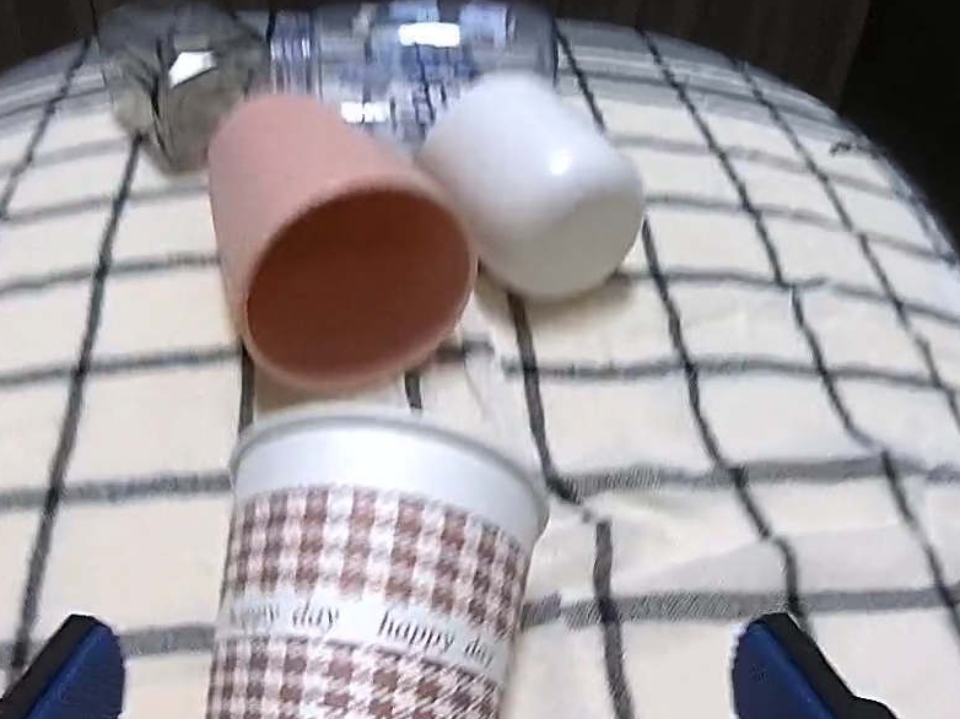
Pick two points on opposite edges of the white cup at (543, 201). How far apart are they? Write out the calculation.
True size ≈ 8.6 cm
Edges: (453, 100), (610, 275)
Size in pixels = √((610 − 453)² + (275 − 100)²) = 235 px
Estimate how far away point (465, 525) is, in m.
0.139
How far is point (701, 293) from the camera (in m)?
0.286
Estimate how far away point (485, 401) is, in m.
0.243
